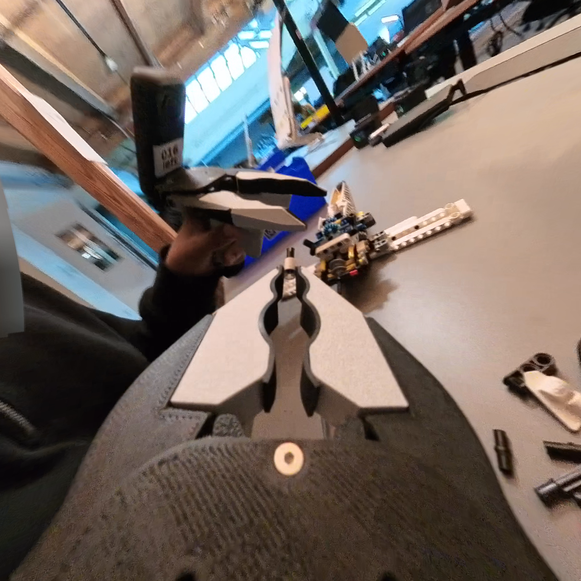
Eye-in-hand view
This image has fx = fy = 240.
I wonder if the surface at column 532, row 123 is further away from the camera than the surface at column 208, row 211.
A) Yes B) No
A
How far away does the surface at column 15, row 88 sit from the point where this was shot?
A) 1334.9 cm B) 619.1 cm C) 133.2 cm D) 287.1 cm
C
What's the range from the camera to the surface at column 33, row 359?
A) 21.5 cm B) 55.4 cm C) 34.5 cm
A
Kindly provide the distance between the surface at column 533, row 123 and the surface at column 208, row 211.
A) 11.1 cm B) 35.6 cm C) 19.9 cm
B
What is the distance between the surface at column 563, row 18 and the surface at column 532, row 123, measured point to point?
A) 567.4 cm B) 324.6 cm
B
Is the surface at column 533, row 123 further away from the camera than the surface at column 563, row 18?
A) No B) Yes
A
Roughly how far is the surface at column 15, row 88 from the surface at column 33, row 359 in the actual scene?
A) 349.0 cm B) 592.5 cm C) 205.6 cm
C
